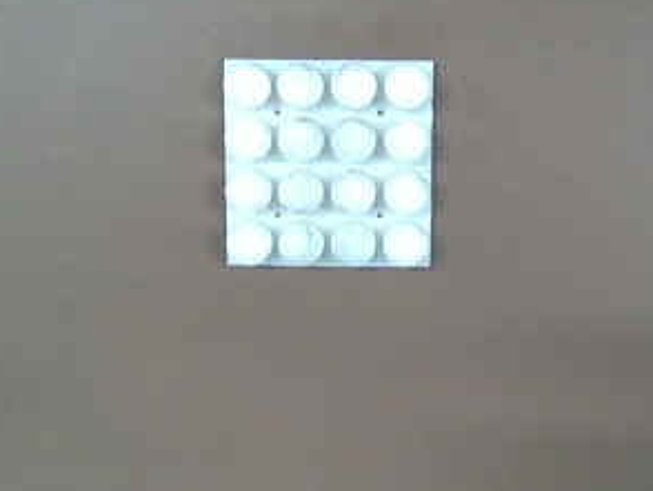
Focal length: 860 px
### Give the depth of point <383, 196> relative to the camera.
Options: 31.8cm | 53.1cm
53.1cm

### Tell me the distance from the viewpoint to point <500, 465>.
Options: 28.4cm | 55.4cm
55.4cm

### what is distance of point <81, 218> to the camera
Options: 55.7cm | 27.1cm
55.7cm

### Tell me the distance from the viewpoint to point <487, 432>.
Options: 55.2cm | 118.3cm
55.2cm

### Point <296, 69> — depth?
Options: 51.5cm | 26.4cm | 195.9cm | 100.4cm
51.5cm

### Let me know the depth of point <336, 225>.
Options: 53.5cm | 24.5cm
53.5cm

